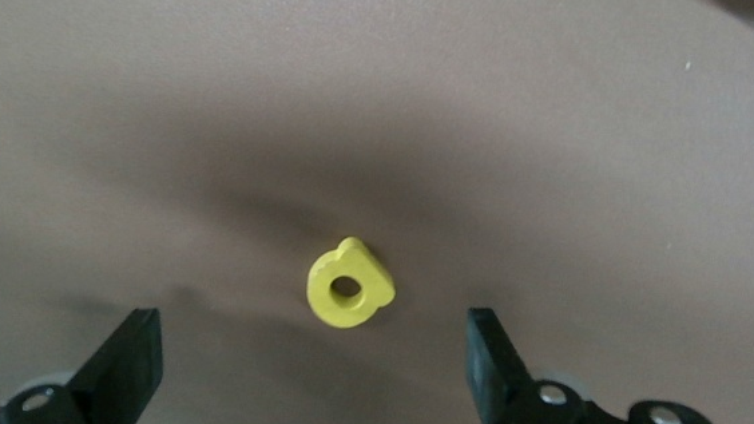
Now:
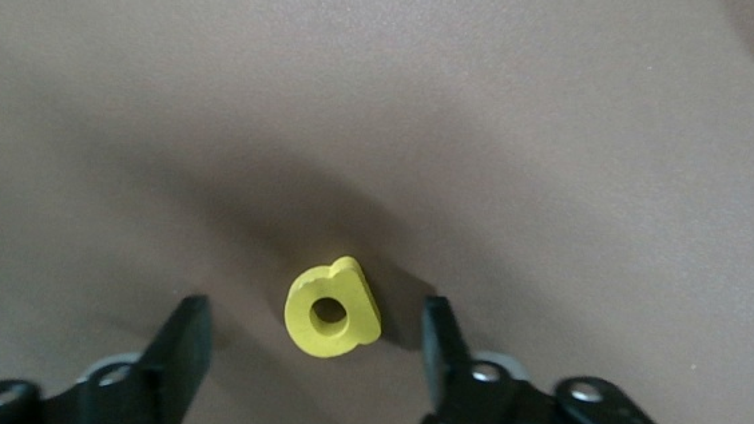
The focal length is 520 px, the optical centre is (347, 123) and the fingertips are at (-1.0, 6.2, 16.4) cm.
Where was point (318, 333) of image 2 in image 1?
[342, 308]
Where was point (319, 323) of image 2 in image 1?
[340, 299]
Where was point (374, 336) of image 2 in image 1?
[390, 297]
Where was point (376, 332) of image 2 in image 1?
[390, 294]
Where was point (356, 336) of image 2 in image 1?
[374, 302]
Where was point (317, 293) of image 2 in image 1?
[331, 275]
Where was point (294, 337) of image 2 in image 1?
[322, 316]
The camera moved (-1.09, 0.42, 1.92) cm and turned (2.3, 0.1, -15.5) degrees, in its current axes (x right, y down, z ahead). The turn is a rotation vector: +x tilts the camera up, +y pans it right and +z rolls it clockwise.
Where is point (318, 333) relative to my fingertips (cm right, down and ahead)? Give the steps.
In image 1: (342, 308)
Lens distortion: small
With the camera's turn undone = (342, 308) rotated by (-2.3, -0.1, 15.5) degrees = (288, 323)
Parallax in x = 288 - 318 = -30 px
Pixels from centre = 288 - 347 = -59 px
Depth = (focal length * move right - pixels from centre * move ahead) / parallax = (520 * (-1.09) - (-59) * 1.92) / (-30) = (-566.8 - (-113.28)) / (-30) = -453.52 / (-30) = 15.1 cm
Right of the camera = (x - centre x) * depth / focal length = (318 - 347) * 15.1 / 520 = -0.8 cm
Down from the camera = (y - centre y) * depth / focal length = (333 - 123) * 15.1 / 520 = 6.1 cm
Offset = (right, down, depth) - fingertips = (-0.8, 6.1, 15.1) - (-1.0, 6.2, 16.4) = (0.2, -0.1, -1.3) cm
If I closed now, would that point be between the fingertips? yes
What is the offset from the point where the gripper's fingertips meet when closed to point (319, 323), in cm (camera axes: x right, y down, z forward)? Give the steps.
In image 1: (340, 299)
Lens distortion: small
With the camera's turn undone = (340, 299) rotated by (-2.3, -0.1, 15.5) degrees = (289, 314)
Parallax in x = 289 - 319 = -30 px
Pixels from centre = 289 - 347 = -58 px
Depth = (focal length * move right - pixels from centre * move ahead) / parallax = (520 * (-1.09) - (-58) * 1.92) / (-30) = (-566.8 - (-111.36)) / (-30) = -455.44 / (-30) = 15.2 cm
Right of the camera = (x - centre x) * depth / focal length = (319 - 347) * 15.2 / 520 = -0.8 cm
Down from the camera = (y - centre y) * depth / focal length = (323 - 123) * 15.2 / 520 = 5.8 cm
Offset = (right, down, depth) - fingertips = (-0.8, 5.8, 15.2) - (-1.0, 6.2, 16.4) = (0.2, -0.4, -1.2) cm
If I closed now, would that point be between the fingertips? yes
